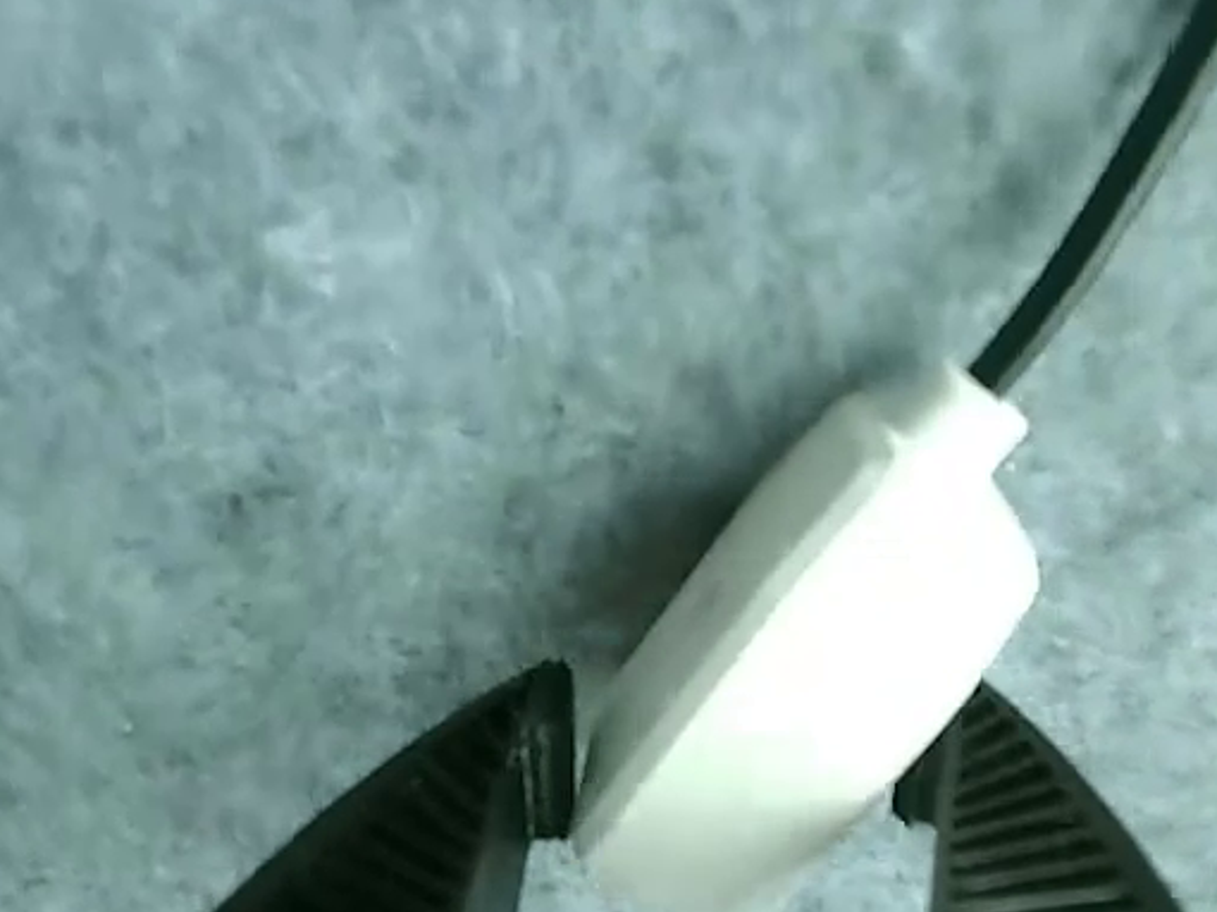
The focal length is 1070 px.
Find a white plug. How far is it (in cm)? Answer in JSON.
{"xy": [862, 590], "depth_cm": 9.4}
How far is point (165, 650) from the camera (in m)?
0.131
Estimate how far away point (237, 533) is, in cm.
12.1
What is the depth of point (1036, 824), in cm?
9.3
